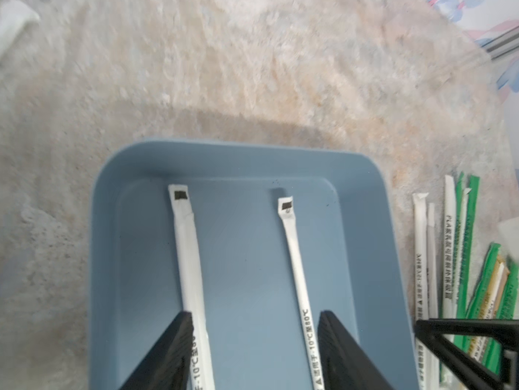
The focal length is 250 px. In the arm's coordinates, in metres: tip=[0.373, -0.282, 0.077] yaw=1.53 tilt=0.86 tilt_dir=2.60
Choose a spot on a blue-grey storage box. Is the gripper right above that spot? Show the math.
Blue-grey storage box: pixel (242, 253)
Where the gripper would land: (212, 297)
Gap right in the image ≈ 0.018 m
Gap up in the image ≈ 0.023 m
Image right, in the arm's axes = (cos(yaw), sin(yaw)) = (cos(1.53), sin(1.53)) = (0.041, 0.999)
Image up, in the arm's axes = (-sin(yaw), cos(yaw)) = (-0.999, 0.041)
Move = gap right × image right + gap up × image up = 0.018 × (0.041, 0.999) + 0.023 × (-0.999, 0.041) = (-0.022, 0.019) m
Goal = tip + move = (0.373, -0.282) + (-0.022, 0.019) = (0.351, -0.263) m
Length of the move = √((-0.022)² + 0.019²) = 0.029 m
Lined up (within 0.02 m)? 0.029 ≥ 0.02, so no
